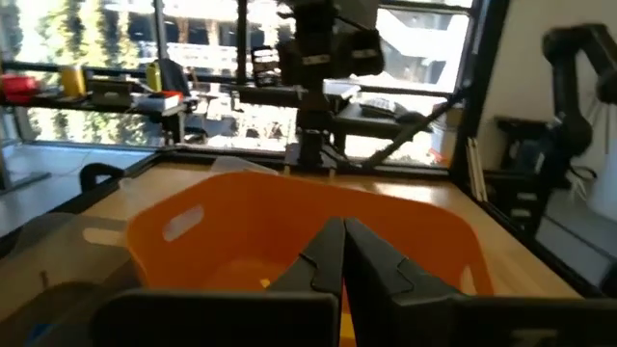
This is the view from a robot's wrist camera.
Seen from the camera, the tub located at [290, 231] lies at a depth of 0.386 m.
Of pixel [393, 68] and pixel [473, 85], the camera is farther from pixel [393, 68].
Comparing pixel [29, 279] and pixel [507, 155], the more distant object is pixel [507, 155].
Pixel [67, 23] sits 3.101 m from the camera.
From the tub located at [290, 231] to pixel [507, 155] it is 3.774 m.
